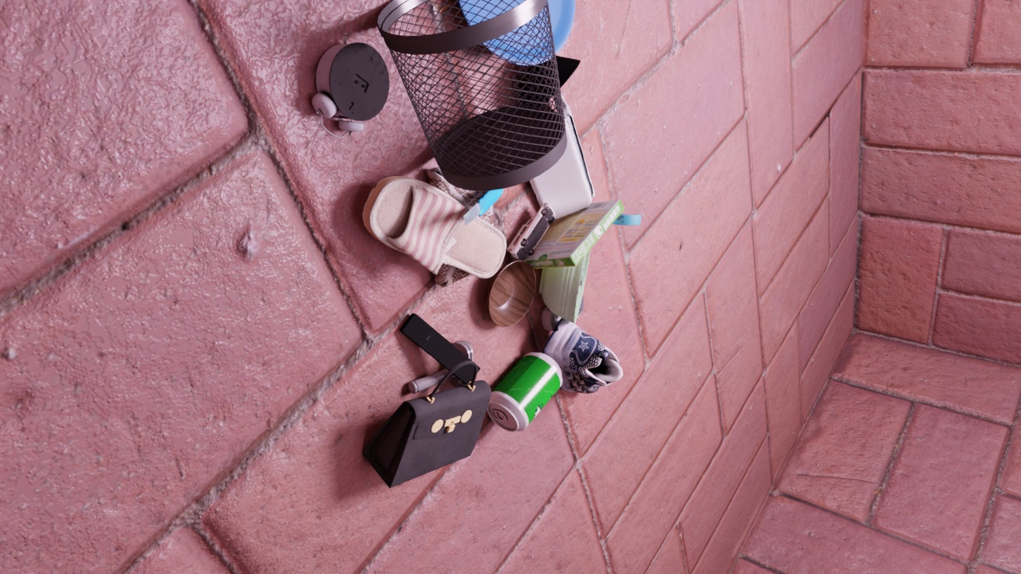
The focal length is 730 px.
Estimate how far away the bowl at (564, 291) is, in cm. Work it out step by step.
Opposite edges: (587, 252), (576, 321)
True size across the view: about 12.7 cm
Size in pixels = sqrt((587 - 576)^2 + (321 - 252)^2) = 70 px
Distance = focal length * true size / size in pixels = 730 * 12.7 / 70 = 132.4 cm
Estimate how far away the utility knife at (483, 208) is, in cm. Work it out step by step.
Opposite edges: (499, 188), (465, 223)
True size across the view: about 7.1 cm
Size in pixels = sqrt((499 - 465)^2 + (223 - 188)^2) = 49 px
Distance = focal length * true size / size in pixels = 730 * 7.1 / 49 = 105.8 cm
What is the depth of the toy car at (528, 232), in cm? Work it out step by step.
Opposite edges: (552, 209), (512, 259)
True size across the view: about 11.0 cm
Size in pixels = sqrt((552 - 512)^2 + (259 - 209)^2) = 64 px
Distance = focal length * true size / size in pixels = 730 * 11.0 / 64 = 125.5 cm
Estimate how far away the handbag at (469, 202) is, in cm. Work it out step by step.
Opposite edges: (435, 168), (445, 286)
True size across the view: about 18.4 cm
Size in pixels = sqrt((445 - 435)^2 + (286 - 168)^2) = 118 px
Distance = focal length * true size / size in pixels = 730 * 18.4 / 118 = 113.8 cm
